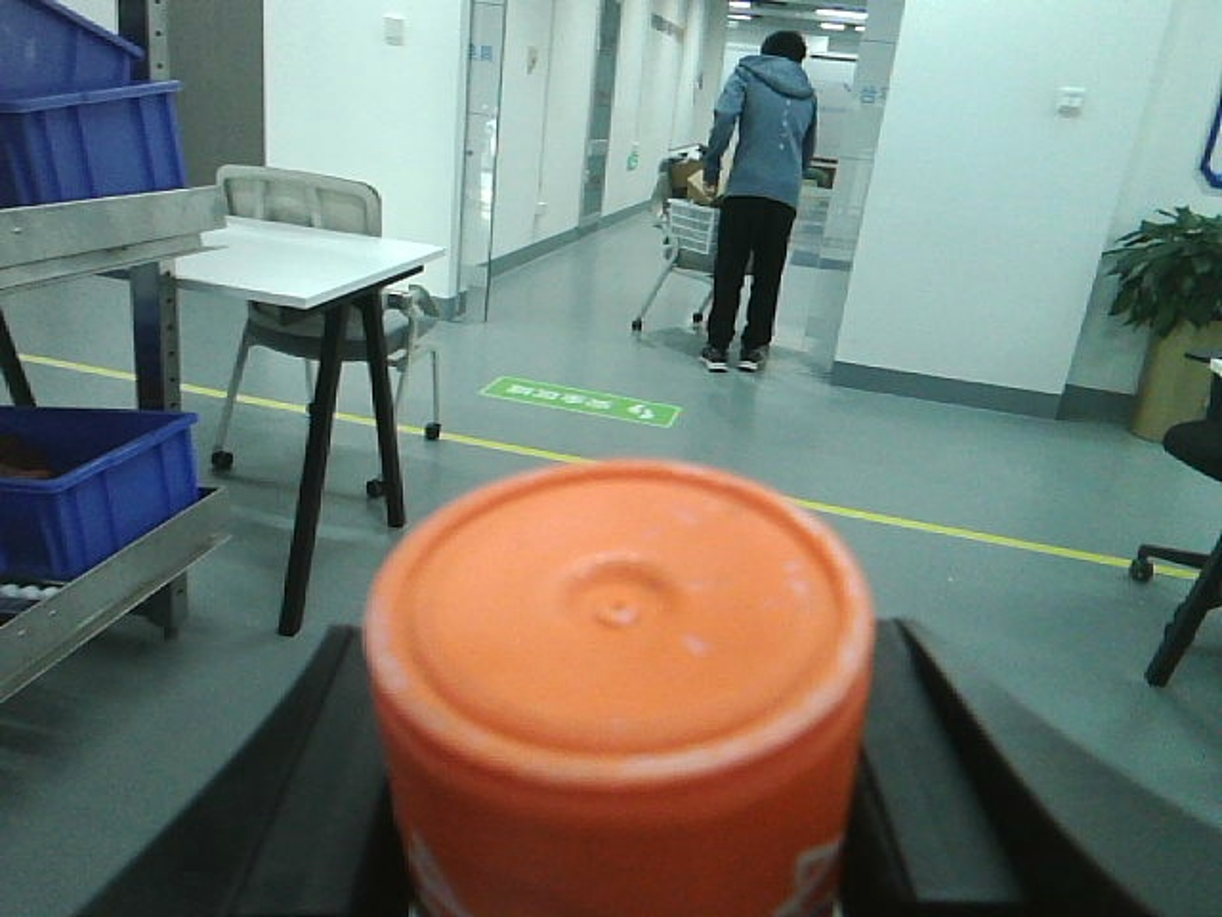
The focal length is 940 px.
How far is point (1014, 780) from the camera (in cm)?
7.4
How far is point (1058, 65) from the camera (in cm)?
371.2
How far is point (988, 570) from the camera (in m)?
2.626
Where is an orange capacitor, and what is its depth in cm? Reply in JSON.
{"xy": [621, 669], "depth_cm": 7.5}
